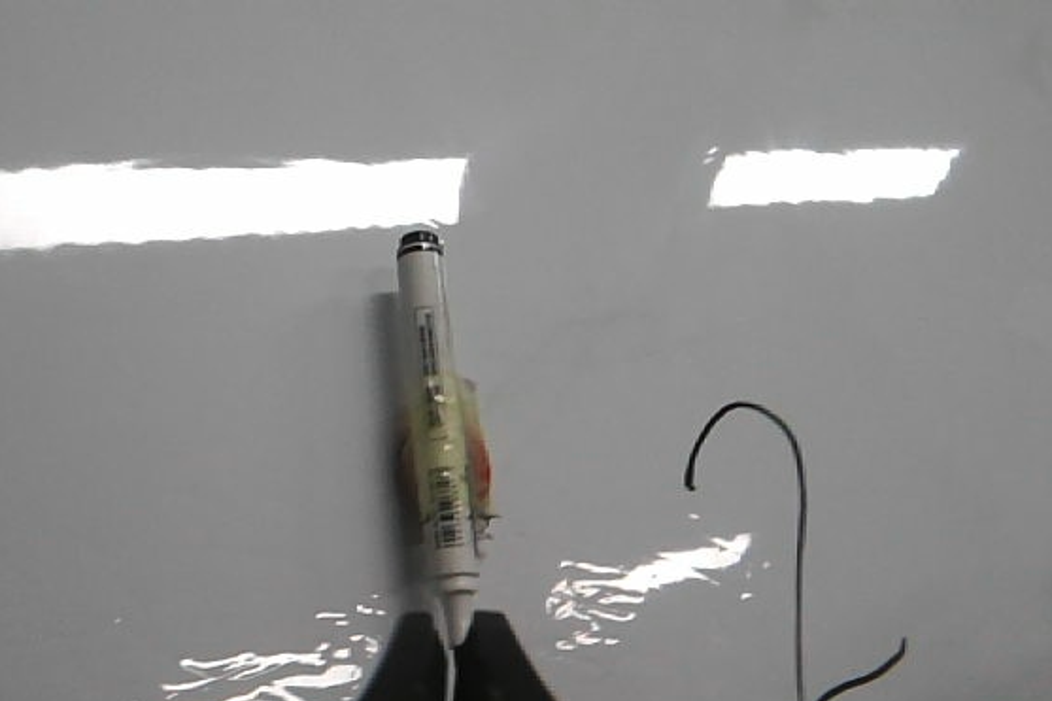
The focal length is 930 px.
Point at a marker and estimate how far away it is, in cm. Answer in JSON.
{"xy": [442, 473], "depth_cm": 26.4}
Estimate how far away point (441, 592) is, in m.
0.257
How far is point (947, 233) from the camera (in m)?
0.443
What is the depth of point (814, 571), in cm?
33.6
